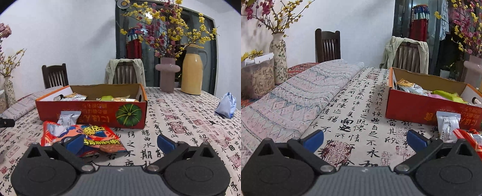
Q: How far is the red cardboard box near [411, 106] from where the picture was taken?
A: Depth: 25.2 centimeters.
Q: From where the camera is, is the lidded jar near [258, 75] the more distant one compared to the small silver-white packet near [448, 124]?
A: yes
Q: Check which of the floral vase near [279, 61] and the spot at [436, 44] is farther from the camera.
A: The spot at [436, 44], by depth.
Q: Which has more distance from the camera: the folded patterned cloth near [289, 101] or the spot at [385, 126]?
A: The folded patterned cloth near [289, 101].
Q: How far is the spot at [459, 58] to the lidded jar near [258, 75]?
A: Around 409.7 centimeters.
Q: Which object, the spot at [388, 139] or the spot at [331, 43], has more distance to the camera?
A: I'd go with the spot at [331, 43].
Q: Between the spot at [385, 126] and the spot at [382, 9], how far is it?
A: Around 195.0 centimeters.
